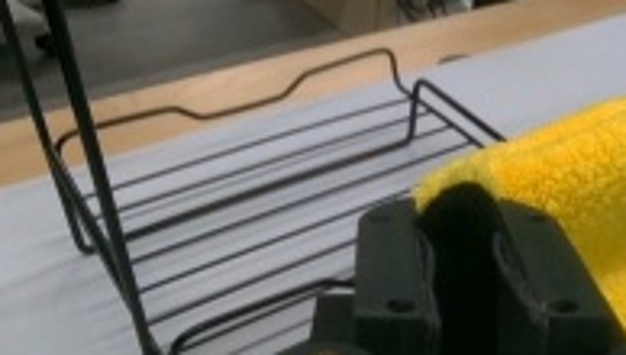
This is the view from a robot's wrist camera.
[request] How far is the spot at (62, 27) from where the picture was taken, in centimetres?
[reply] about 18.0 centimetres
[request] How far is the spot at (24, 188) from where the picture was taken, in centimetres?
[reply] about 38.6 centimetres
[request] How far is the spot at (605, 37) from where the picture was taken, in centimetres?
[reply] about 55.3 centimetres
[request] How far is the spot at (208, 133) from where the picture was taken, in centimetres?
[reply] about 43.3 centimetres
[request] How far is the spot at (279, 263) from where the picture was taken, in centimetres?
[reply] about 34.3 centimetres
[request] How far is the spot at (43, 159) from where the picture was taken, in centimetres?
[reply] about 43.8 centimetres
